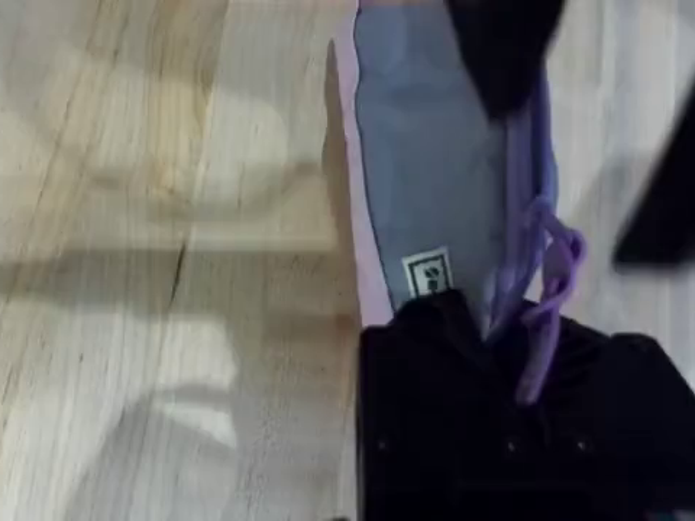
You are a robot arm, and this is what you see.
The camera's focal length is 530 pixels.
(1) Does point [203, 242] or the bag at [430, 172] sit farther from the camera? Return JSON.
Solution: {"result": "point [203, 242]"}
(2) Estimate how far point [203, 242] lies from the bag at [430, 172] in the physical scene. (Unit: centimeters) Return JSON.
Solution: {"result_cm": 12.0}
(3) Quick one: depth of point [35, 138], in centimeters? Return JSON.
Solution: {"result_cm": 24.6}
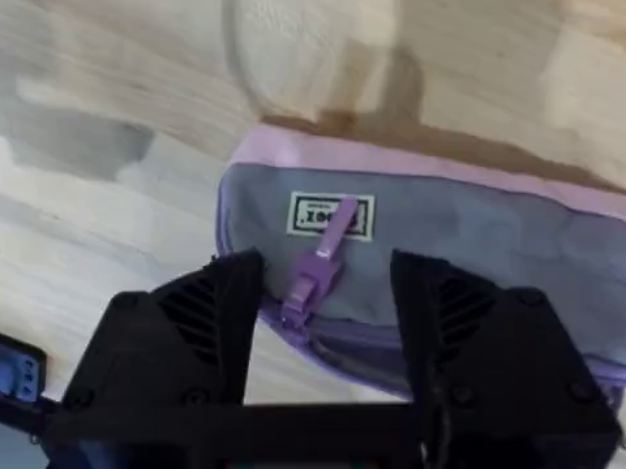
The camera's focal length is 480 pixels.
(4) Does point [441, 129] or point [188, 362] sit farther from the camera? Return JSON.
Solution: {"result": "point [441, 129]"}
(5) Estimate how far point [356, 388] lies from point [441, 129] in the physical scene. (Unit: centimeters) Return JSON.
Solution: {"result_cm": 21.7}
(6) Quick one: depth of point [356, 388], in centimeters? Return JSON.
Solution: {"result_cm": 36.9}
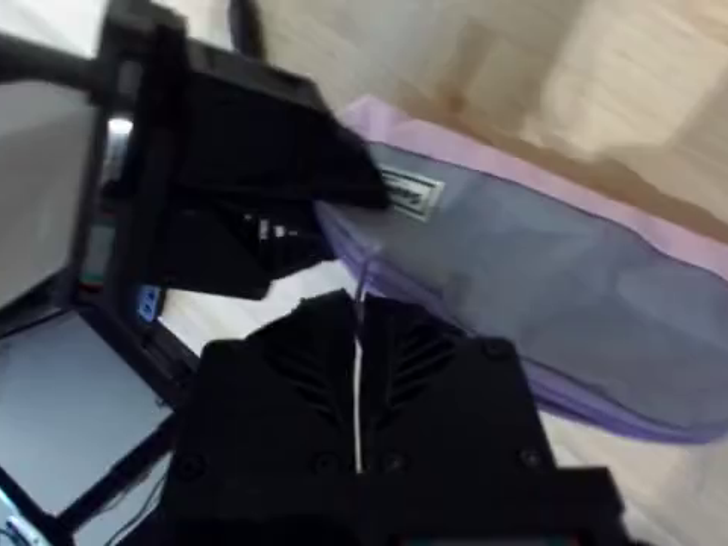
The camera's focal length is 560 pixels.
(7) Does point [590, 398] or point [146, 434] sit farther from the camera? Return JSON.
Solution: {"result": "point [146, 434]"}
(8) Estimate how far point [428, 443] lies from the bag at [574, 326] in the physical scene. (Unit: centimeters) Return JSON.
Solution: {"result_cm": 11.8}
(9) Quick one: depth of point [222, 153], in centimeters? Return JSON.
Solution: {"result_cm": 18.7}
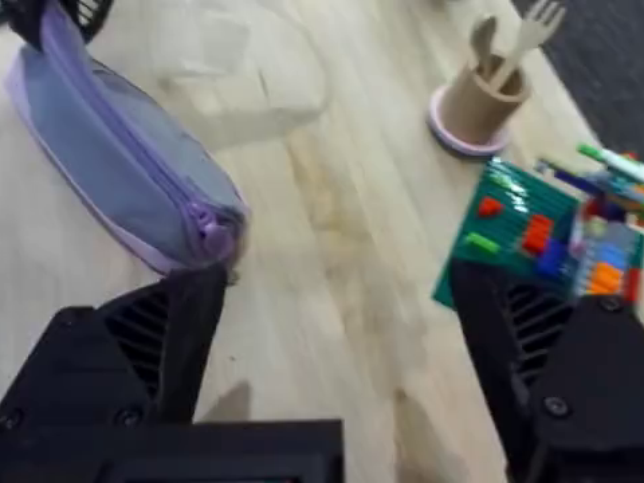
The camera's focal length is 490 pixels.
(10) Does the bag at [120, 169] or point [252, 144] sit farther from the camera? Return JSON.
Solution: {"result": "point [252, 144]"}
(11) Estimate how far the bag at [120, 169] lies from point [640, 138] in the physical scene. (Unit: centimeters) Return JSON.
Solution: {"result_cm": 186.0}
(12) Quick one: depth of point [373, 246], in centimeters? Return JSON.
Solution: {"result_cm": 38.8}
